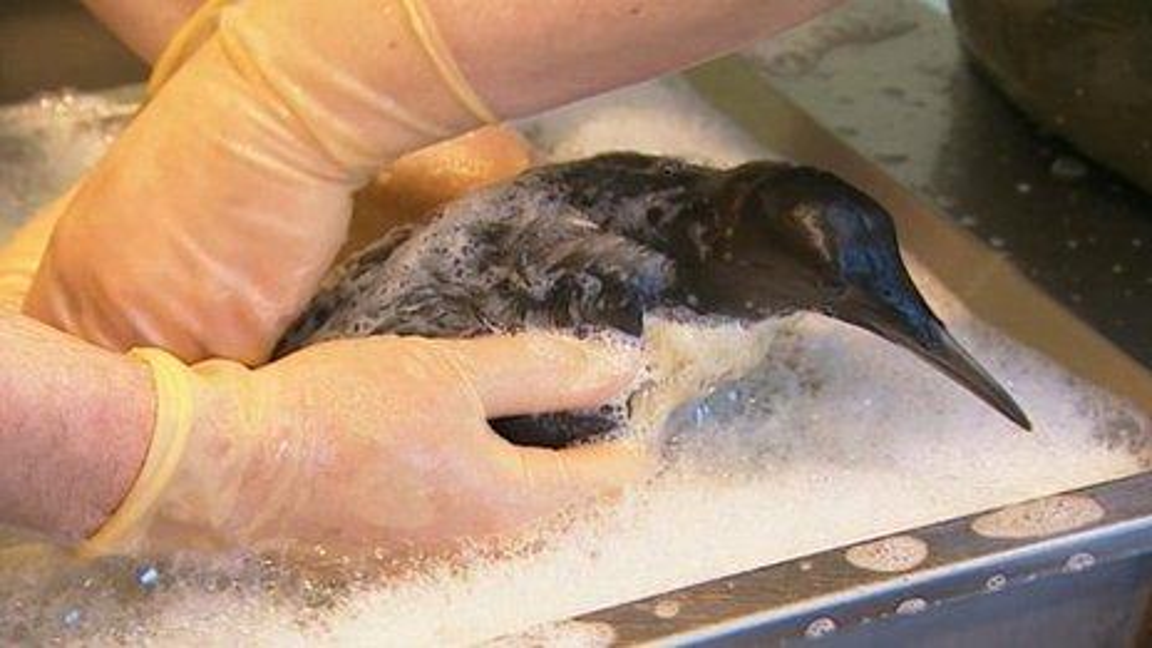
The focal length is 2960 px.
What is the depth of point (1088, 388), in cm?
122.1
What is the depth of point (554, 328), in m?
1.124
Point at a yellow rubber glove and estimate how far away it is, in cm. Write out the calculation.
Location: (366, 448)
Opposite edges: (83, 547), (629, 378)
Size in pixels = √((629 − 83)² + (547 − 378)²) = 572 px
True size ≈ 20.5 cm
Depth = focal length × true size / size in pixels = 2960 × 20.5 / 572 = 106.1 cm
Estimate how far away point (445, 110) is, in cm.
109.7
